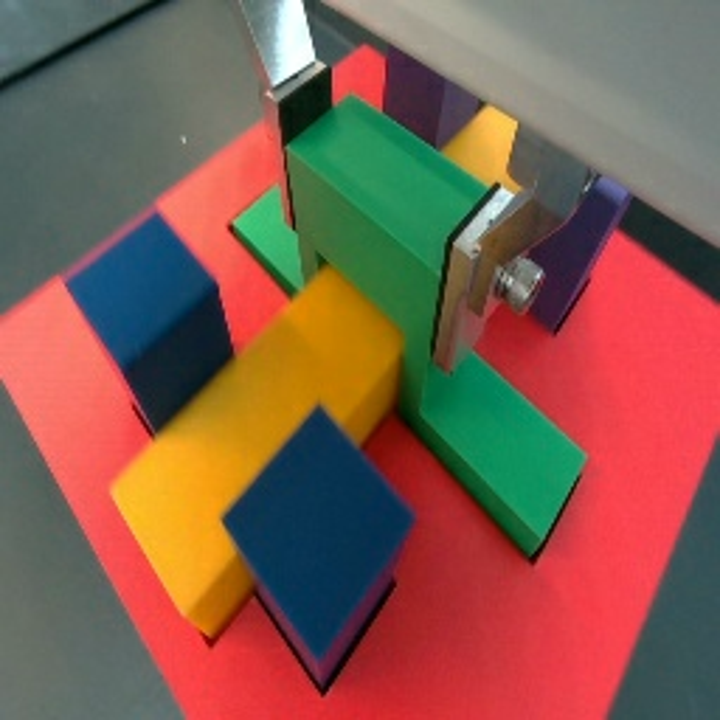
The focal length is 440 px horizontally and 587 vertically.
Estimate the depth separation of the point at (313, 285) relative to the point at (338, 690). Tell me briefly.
Around 2.4 cm, I think.

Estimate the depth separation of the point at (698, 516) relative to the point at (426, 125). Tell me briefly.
Around 2.8 cm, I think.

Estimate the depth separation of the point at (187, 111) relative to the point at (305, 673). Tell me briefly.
Around 18.8 cm, I think.

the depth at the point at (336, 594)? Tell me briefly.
Roughly 8.8 cm from the viewpoint.

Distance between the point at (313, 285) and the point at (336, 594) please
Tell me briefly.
8.5 cm

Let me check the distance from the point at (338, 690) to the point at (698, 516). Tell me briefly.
~19.1 cm

